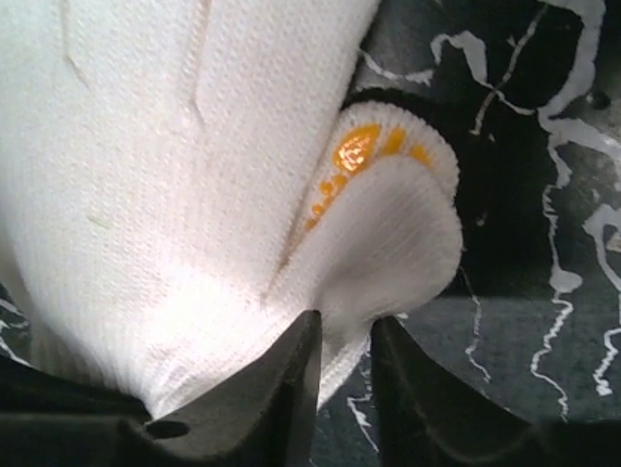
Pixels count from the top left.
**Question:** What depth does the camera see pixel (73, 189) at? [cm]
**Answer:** ~15.0 cm

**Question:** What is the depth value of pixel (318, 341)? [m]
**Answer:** ~0.126 m

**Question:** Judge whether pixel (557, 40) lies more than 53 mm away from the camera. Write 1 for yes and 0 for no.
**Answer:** 1

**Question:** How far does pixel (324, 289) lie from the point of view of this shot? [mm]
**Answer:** ~143 mm

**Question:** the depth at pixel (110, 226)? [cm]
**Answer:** ~15.3 cm

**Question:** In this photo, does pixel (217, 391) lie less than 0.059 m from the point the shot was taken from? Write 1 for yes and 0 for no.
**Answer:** 0

